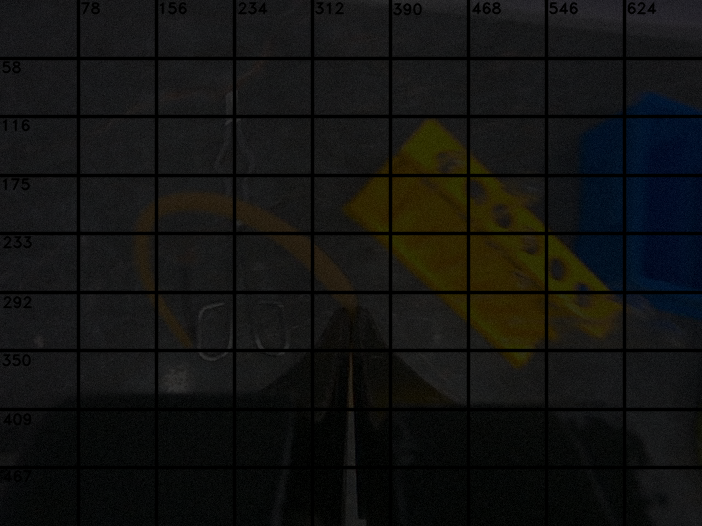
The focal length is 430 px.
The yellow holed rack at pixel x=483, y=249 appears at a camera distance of 0.368 m.
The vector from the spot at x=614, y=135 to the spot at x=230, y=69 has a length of 0.394 m.
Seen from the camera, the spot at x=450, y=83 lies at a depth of 0.463 m.
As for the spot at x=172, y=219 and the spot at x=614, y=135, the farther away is the spot at x=614, y=135.
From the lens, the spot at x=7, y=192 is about 0.341 m away.
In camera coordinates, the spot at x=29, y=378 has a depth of 0.326 m.
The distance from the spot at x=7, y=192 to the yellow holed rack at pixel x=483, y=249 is 0.392 m.
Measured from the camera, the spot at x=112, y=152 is 0.366 m away.
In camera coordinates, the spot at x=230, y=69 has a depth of 0.403 m.
